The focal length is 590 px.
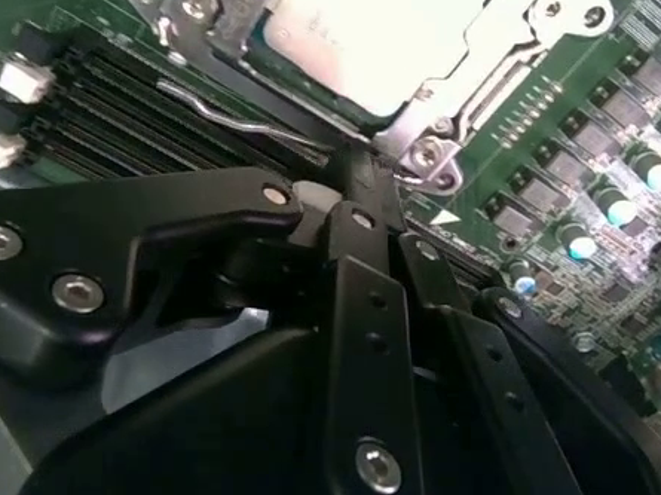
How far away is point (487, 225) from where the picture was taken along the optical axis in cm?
18.0

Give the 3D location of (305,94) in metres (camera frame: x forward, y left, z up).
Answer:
(0.149, 0.007, 0.039)

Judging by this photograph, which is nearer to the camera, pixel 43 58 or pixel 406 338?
pixel 406 338

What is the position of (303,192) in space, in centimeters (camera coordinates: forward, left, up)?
(12.8, 0.6, 1.2)

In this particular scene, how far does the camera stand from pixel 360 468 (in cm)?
6.4

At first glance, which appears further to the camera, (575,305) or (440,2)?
(575,305)

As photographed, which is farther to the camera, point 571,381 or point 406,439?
point 571,381

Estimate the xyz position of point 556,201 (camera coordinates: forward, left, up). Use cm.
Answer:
(17.5, -6.7, 1.4)

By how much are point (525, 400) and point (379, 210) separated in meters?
0.06

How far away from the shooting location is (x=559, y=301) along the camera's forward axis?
7.85 inches

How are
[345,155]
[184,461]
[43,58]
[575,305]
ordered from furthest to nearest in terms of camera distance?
1. [575,305]
2. [345,155]
3. [43,58]
4. [184,461]

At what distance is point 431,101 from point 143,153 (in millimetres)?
79

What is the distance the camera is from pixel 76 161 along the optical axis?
0.16 metres

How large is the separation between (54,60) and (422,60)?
87 millimetres

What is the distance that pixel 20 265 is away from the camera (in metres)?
0.07

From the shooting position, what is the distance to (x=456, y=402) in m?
0.09

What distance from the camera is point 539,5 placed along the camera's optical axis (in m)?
0.14

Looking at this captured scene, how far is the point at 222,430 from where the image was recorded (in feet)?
0.22

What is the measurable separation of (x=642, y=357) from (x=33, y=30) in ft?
0.71

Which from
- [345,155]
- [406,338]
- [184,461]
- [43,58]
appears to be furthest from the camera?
[345,155]

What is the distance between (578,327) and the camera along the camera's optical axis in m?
0.21

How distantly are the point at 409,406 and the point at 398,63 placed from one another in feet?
0.30
